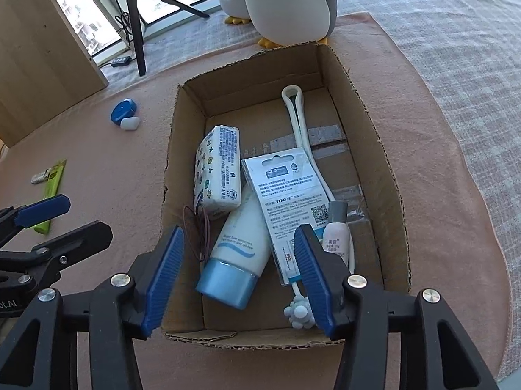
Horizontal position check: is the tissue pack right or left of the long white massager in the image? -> Left
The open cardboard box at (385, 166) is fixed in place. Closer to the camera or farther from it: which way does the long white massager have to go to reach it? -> Closer
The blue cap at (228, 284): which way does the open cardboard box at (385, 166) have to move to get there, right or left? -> Left
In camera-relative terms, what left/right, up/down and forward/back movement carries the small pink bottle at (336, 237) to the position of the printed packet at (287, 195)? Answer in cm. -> Left: 3.0 centimeters, up: 2.7 centimeters and forward: 3.5 centimeters
